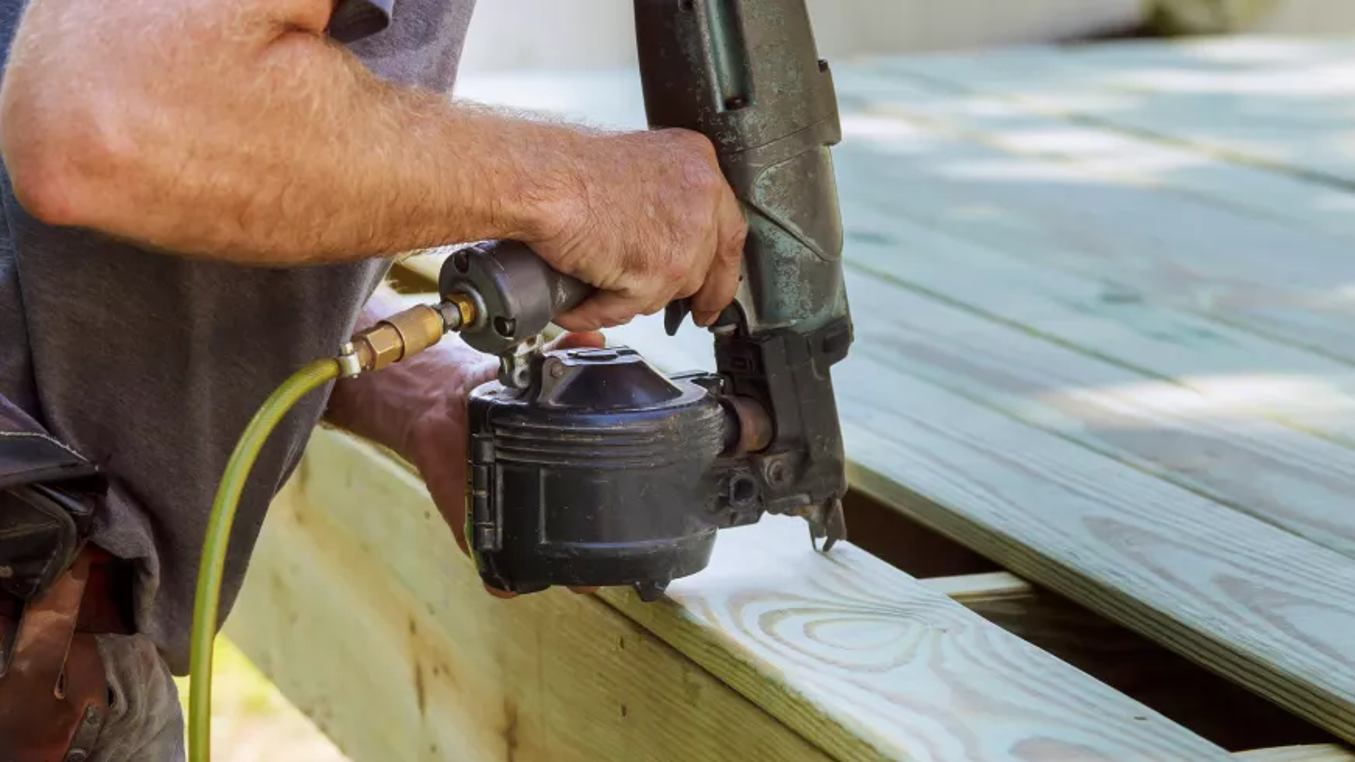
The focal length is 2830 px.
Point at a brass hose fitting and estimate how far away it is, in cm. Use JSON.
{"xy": [406, 333], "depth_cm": 130.8}
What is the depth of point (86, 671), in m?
1.411
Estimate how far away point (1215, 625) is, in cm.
139.7
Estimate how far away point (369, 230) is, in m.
1.251
